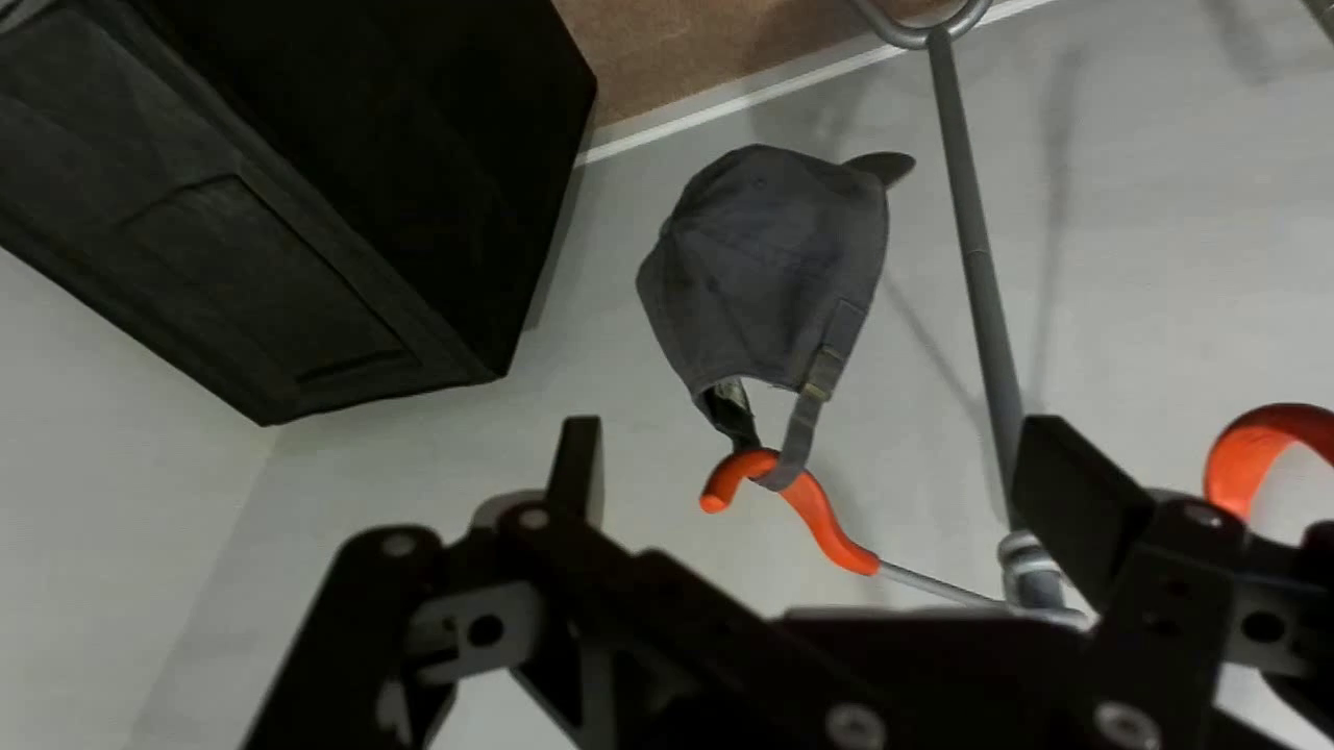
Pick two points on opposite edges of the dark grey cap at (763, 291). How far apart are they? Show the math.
Physical size ≈ 12.7 cm
Edges: (654, 247), (859, 330)
Size in pixels = √((859 - 654)² + (330 - 247)²) = 221 px
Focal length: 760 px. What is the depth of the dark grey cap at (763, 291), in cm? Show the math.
Distance = focal length · physical size / size in pixels = 760 · 12.7 / 221 = 43.7 cm
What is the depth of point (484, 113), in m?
1.12
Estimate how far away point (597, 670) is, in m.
0.10
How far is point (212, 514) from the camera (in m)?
1.30
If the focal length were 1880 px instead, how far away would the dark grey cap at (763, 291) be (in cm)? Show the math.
Distance = focal length · physical size / size in pixels = 1880 · 12.7 / 221 = 108.0 cm
